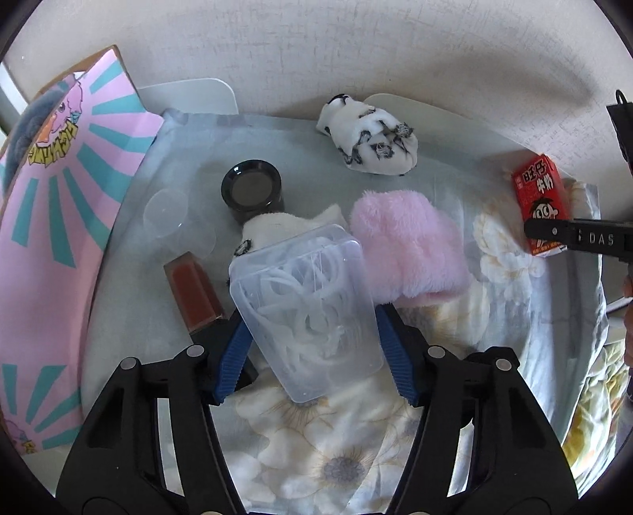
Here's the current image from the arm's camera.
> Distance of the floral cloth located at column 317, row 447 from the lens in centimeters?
11.4
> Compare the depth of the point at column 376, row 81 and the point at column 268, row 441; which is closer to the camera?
point at column 268, row 441
